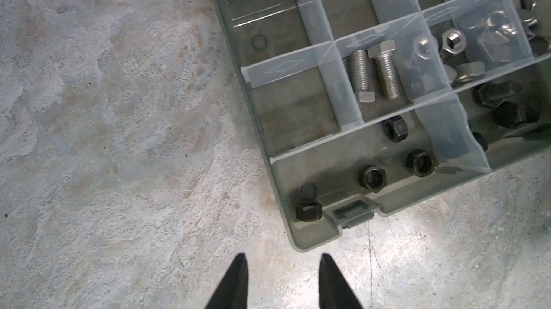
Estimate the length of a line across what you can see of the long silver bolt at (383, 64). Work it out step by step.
True size ~ 5.0 cm
Endpoints: (380, 42), (388, 99)
Apparent size = sqrt((388 - 380)**2 + (99 - 42)**2) = 58 px
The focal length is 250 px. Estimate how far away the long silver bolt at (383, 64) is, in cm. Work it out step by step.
Distance = focal length * true size / apparent size = 250 * 5.0 / 58 = 21.6 cm
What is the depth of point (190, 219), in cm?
22.6
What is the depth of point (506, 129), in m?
0.243
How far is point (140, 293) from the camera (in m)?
0.217
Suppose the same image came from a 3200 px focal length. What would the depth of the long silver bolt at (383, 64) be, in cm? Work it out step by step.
Distance = focal length * true size / apparent size = 3200 * 5.0 / 58 = 275.9 cm
